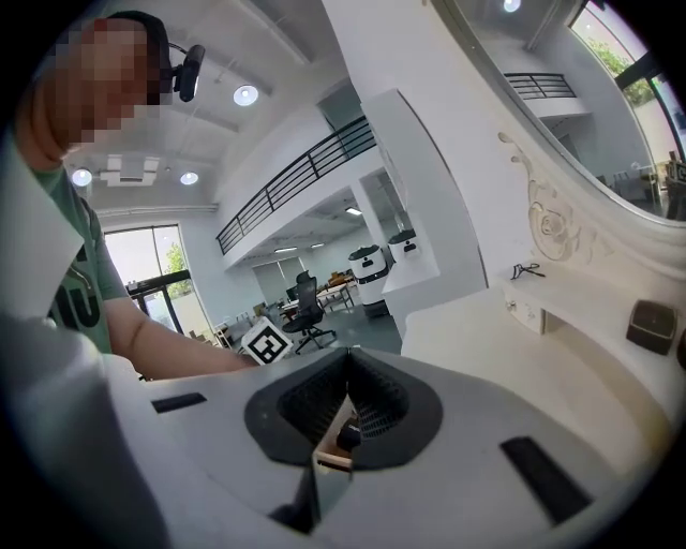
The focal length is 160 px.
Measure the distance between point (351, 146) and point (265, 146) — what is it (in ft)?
8.33

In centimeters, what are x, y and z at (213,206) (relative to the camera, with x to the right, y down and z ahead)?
(-491.8, -236.9, 476.5)

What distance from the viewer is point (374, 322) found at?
7.885ft

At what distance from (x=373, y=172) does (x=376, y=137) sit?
1.92 meters

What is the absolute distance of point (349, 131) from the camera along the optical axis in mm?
2878

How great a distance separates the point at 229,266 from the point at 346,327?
4913mm

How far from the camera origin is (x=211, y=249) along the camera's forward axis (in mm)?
4841

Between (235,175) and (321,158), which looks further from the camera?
(235,175)

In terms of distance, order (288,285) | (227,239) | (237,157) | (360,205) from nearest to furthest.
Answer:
(360,205) < (237,157) < (227,239) < (288,285)

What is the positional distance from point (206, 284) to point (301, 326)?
15.394ft

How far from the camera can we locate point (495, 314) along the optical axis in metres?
0.33

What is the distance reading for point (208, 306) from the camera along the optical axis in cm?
429.1

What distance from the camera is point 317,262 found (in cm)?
789.6

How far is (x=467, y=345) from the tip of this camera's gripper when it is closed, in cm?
36.3

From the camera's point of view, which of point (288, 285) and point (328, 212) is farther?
point (288, 285)

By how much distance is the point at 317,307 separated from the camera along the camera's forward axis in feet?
7.83

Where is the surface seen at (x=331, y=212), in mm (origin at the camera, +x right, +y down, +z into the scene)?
(-441, -1689, 4580)

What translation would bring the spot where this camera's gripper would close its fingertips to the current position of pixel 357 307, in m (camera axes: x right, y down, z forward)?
(0.241, 0.753, 3.375)

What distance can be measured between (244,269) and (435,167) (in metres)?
6.90

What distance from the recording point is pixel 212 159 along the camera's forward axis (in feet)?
12.88

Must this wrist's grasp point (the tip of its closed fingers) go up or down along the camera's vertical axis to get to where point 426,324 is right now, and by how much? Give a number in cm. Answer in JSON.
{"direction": "down", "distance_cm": 11.6}

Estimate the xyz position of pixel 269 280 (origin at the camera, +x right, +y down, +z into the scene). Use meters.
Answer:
(-3.392, 0.440, 6.702)

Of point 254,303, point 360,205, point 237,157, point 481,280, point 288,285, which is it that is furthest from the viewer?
point 288,285

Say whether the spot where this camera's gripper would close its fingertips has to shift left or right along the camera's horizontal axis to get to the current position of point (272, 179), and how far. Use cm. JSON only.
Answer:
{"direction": "left", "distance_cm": 191.1}

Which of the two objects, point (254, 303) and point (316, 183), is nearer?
point (316, 183)

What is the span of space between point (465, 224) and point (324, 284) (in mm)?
7622

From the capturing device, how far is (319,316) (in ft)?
7.77
